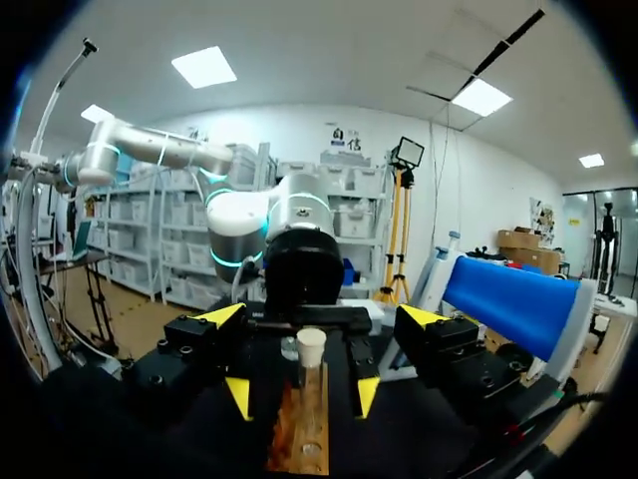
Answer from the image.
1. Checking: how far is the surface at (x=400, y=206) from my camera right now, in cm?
I'd estimate 235.7 centimetres.
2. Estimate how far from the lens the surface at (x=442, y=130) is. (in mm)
Approximately 2377 millimetres.
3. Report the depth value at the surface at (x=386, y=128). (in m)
Roughly 2.357 metres from the viewpoint.
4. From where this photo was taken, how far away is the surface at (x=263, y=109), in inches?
Its depth is about 91.6 inches.
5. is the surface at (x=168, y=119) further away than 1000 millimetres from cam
Yes
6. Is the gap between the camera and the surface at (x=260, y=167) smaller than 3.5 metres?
Yes
